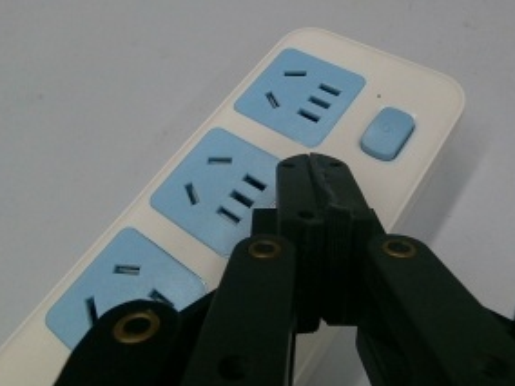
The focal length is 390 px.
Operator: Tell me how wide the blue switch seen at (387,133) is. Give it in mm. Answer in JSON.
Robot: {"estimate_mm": 12}
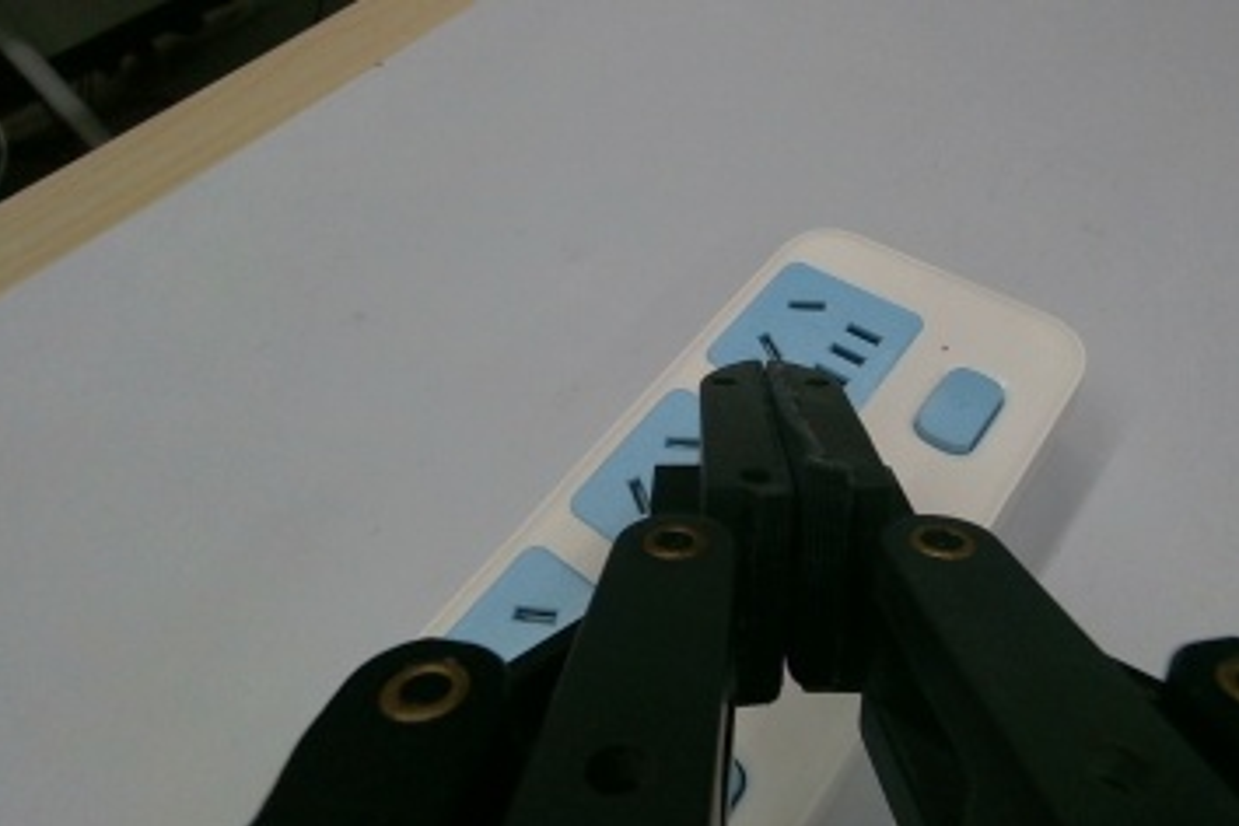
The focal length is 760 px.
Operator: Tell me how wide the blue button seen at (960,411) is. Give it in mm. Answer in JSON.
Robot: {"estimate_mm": 12}
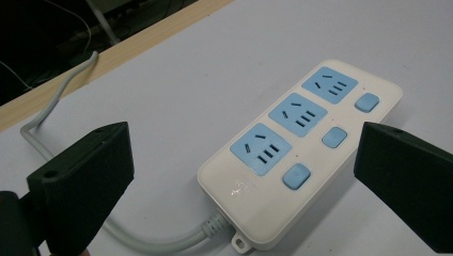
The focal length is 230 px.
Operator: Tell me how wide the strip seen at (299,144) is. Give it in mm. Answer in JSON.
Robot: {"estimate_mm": 69}
